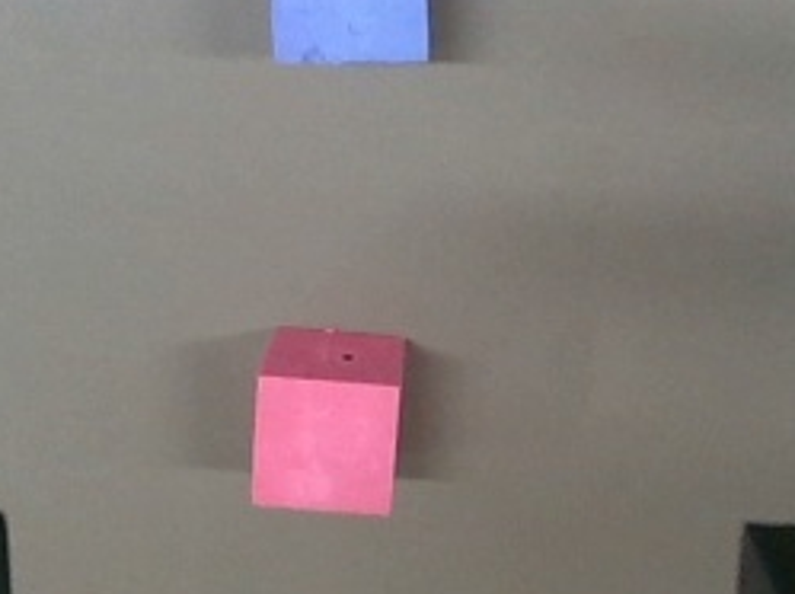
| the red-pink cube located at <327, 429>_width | 0.059m. |
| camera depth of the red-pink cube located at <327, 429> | 0.521m. |
